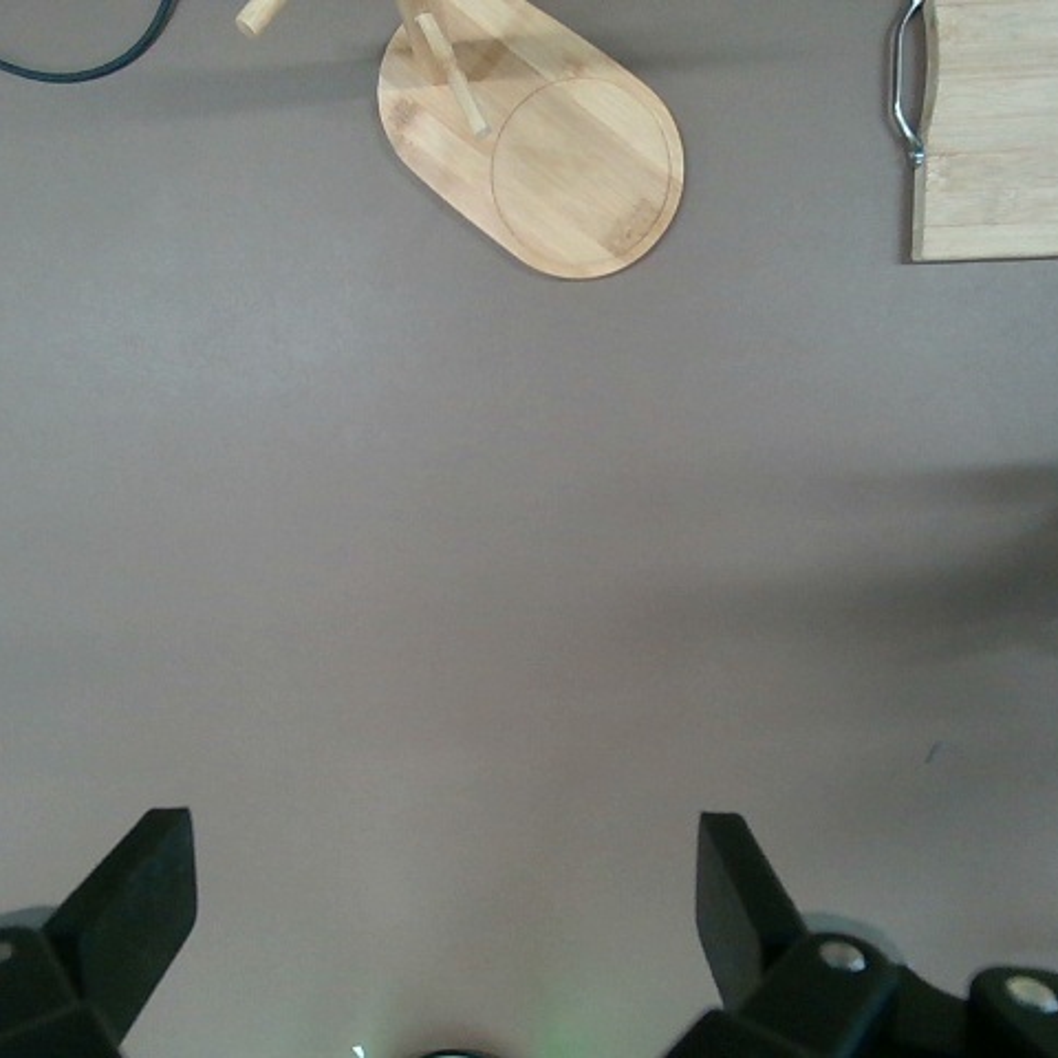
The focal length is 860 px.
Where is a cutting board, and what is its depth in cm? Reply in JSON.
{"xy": [571, 181], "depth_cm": 56.8}
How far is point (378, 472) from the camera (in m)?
0.615
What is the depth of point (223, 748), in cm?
65.4
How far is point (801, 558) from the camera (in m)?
0.619
